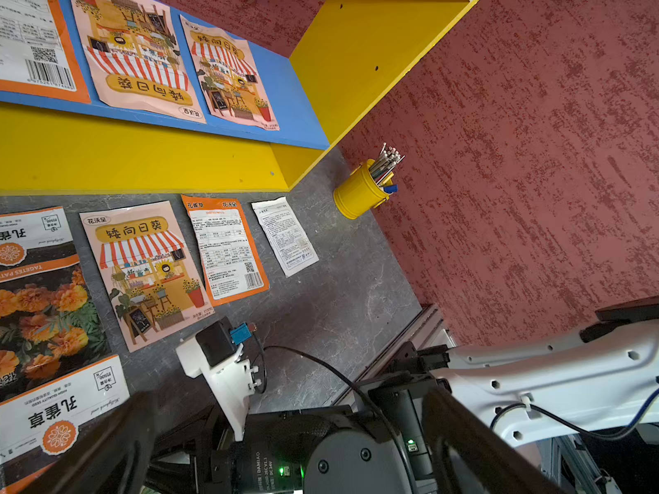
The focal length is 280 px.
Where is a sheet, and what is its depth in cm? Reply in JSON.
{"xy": [147, 266], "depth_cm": 36.9}
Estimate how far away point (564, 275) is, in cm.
60.1
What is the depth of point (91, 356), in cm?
29.3
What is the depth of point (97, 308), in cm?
31.8
